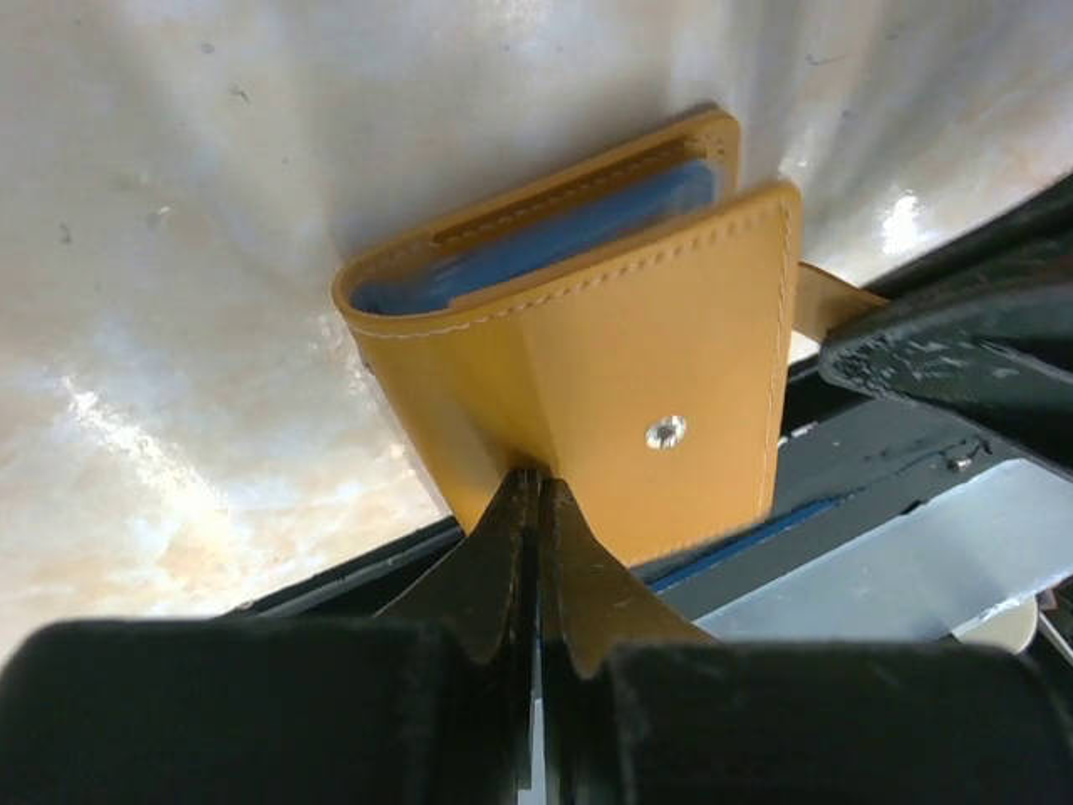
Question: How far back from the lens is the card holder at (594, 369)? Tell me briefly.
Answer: From the lens, the card holder at (594, 369) is about 13 cm away.

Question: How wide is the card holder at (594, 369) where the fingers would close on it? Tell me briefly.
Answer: For the card holder at (594, 369), the width is 8 cm.

